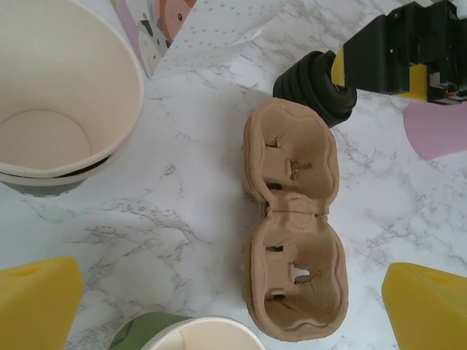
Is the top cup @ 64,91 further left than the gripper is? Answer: yes
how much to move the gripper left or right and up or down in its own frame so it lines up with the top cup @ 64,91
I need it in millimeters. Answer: 113 left and 27 up
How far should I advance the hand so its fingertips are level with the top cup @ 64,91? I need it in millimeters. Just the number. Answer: 132
